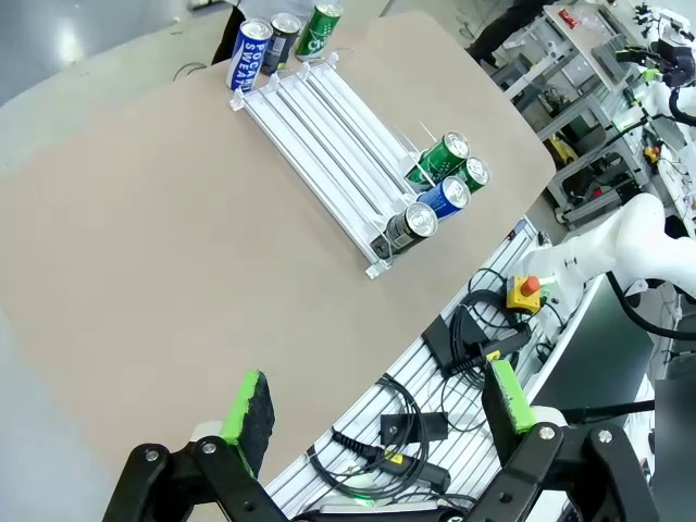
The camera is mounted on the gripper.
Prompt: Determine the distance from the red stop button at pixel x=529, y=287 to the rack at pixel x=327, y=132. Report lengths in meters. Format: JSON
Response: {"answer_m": 0.559}

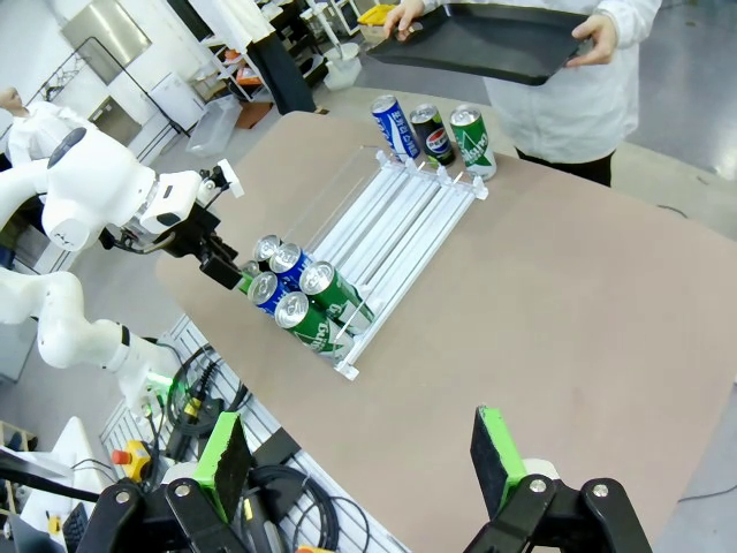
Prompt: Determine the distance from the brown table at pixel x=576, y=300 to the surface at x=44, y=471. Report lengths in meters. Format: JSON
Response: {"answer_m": 1.335}

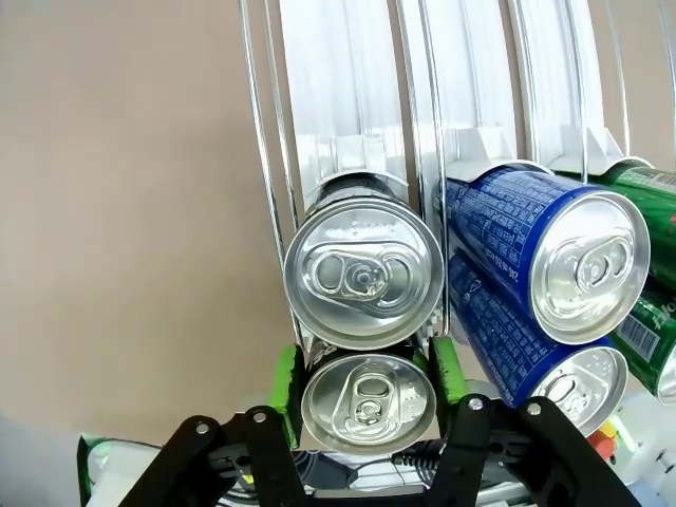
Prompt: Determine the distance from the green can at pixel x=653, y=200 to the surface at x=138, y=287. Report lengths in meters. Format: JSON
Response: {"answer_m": 0.319}

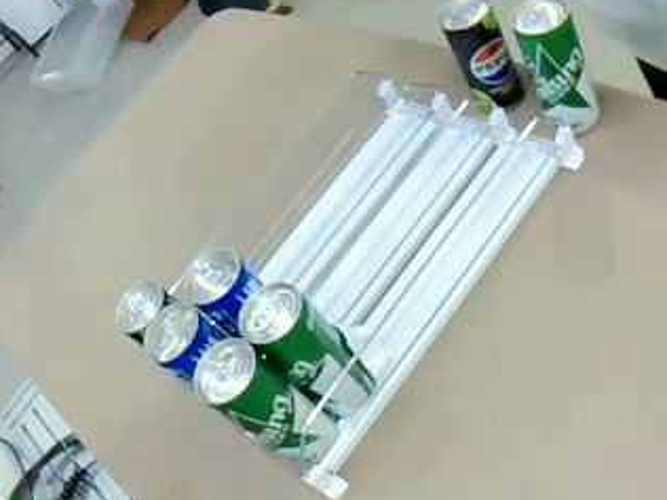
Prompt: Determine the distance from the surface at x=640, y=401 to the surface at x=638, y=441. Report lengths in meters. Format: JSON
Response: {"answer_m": 0.032}

